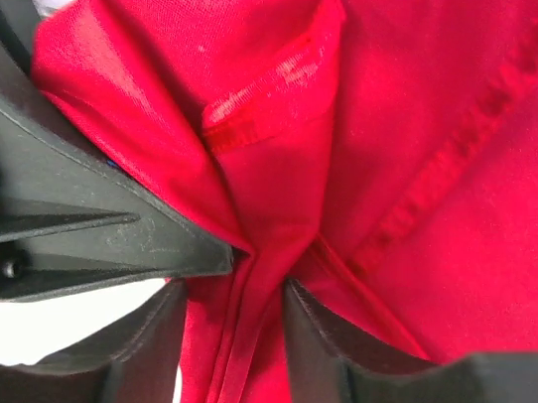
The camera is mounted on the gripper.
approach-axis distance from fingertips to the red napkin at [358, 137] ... 0.018 m
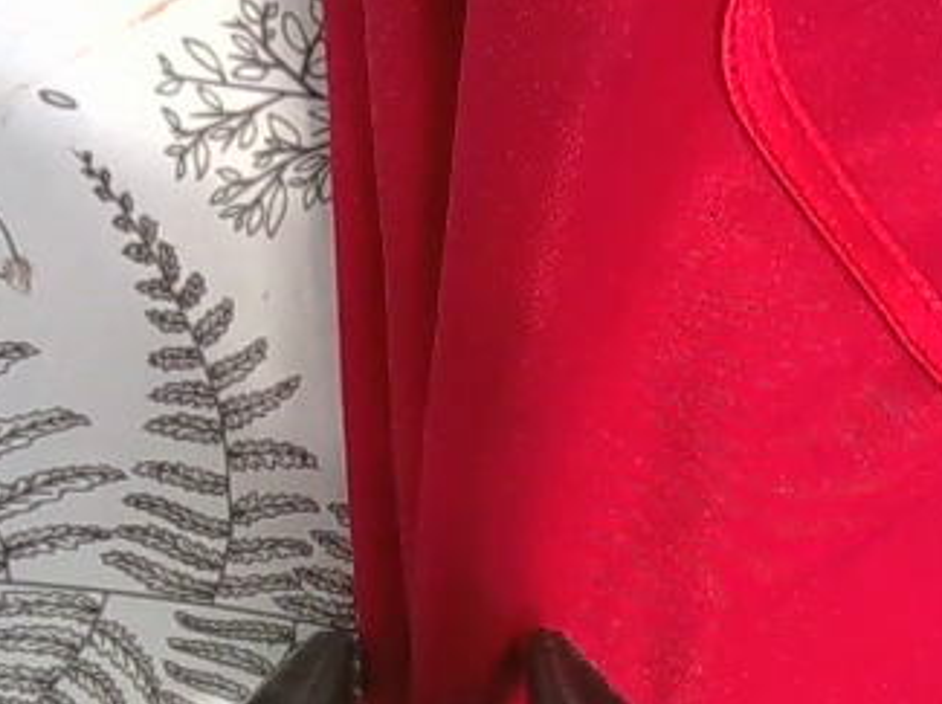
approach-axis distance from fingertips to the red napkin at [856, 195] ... 0.043 m
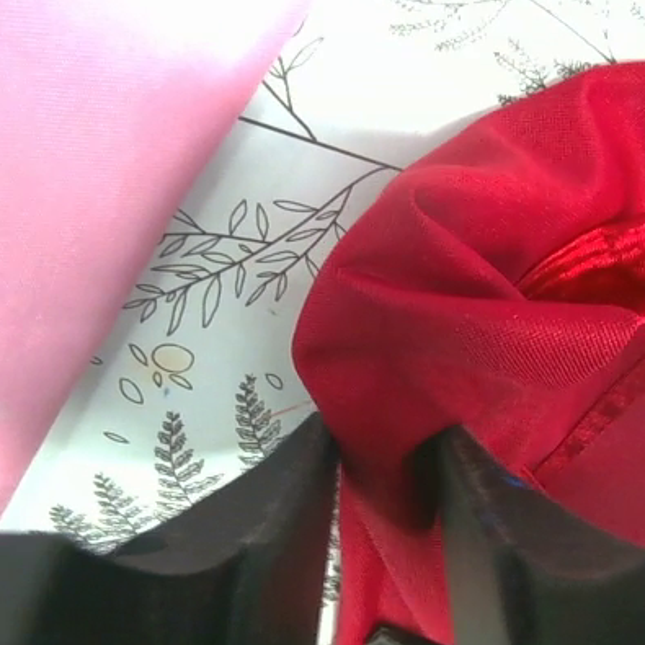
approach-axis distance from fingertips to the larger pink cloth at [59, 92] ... 0.007 m
